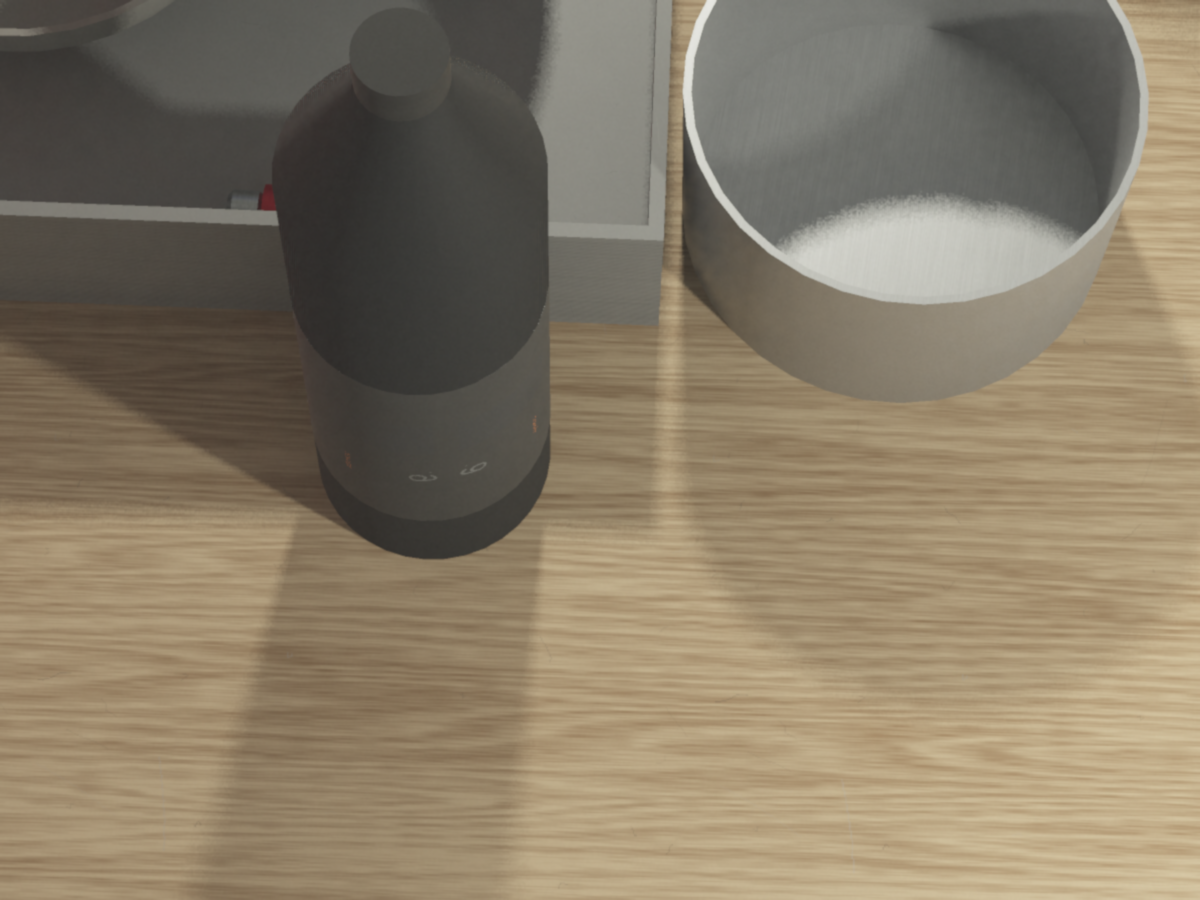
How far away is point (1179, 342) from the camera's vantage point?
1372mm

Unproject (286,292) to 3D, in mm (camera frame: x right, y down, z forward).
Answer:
(-119, -60, 1358)

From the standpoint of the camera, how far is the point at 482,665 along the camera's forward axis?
1320 millimetres

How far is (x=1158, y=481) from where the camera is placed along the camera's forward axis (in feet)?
4.43

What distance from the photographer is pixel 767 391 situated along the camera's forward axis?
136.3 centimetres

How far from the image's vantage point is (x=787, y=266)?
128.0 centimetres

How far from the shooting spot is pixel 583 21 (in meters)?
1.42

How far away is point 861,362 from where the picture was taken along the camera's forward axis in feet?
4.36

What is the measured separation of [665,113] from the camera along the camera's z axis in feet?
4.34

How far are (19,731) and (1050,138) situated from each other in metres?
0.46

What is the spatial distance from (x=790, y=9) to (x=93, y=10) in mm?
274

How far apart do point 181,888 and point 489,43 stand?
14.17 inches

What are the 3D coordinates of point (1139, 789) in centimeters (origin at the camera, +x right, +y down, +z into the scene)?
(19.7, 12.4, 130.4)

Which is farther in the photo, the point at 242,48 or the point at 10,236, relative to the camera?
the point at 242,48

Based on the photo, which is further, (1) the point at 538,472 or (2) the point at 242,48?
(2) the point at 242,48

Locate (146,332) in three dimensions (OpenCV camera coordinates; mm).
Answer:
(-174, -45, 1370)

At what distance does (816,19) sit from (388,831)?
0.36 meters

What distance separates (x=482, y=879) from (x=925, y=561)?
0.672ft

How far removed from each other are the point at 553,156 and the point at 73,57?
194 mm

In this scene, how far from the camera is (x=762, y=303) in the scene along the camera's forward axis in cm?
132.4
